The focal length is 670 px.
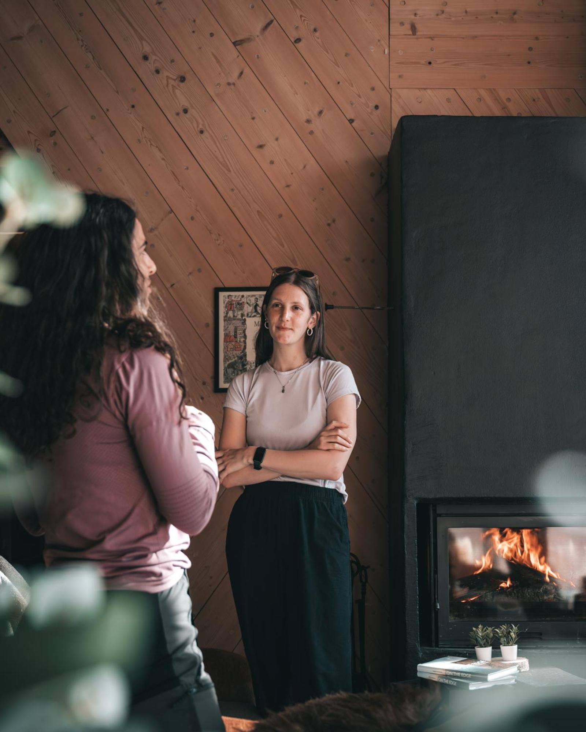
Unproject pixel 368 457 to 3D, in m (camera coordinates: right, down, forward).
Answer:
(0.36, 0.43, 3.17)

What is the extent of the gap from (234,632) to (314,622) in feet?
3.63

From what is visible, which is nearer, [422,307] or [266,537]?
[266,537]

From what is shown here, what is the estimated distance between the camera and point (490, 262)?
285cm

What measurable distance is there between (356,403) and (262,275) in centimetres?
112

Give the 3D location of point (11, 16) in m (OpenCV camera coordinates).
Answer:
(-1.40, -1.74, 3.36)

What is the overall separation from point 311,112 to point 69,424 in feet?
8.87

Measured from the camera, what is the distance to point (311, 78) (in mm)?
3346

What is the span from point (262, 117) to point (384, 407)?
1.55m

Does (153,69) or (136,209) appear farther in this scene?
(153,69)

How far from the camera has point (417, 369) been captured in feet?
9.21

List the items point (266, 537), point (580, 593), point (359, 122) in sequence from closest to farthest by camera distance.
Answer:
1. point (266, 537)
2. point (580, 593)
3. point (359, 122)

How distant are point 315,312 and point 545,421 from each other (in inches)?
42.8

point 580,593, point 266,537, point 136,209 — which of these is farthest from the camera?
point 580,593

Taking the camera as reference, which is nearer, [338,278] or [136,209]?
[136,209]

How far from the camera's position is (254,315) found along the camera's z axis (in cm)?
322

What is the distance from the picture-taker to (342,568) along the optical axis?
7.23ft

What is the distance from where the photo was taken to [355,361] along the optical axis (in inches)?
126

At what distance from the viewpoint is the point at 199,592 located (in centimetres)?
313

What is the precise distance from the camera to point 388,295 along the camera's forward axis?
3238mm

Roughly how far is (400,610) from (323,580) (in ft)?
2.59

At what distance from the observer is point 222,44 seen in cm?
336

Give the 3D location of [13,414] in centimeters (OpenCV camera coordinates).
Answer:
(-44, 8, 105)
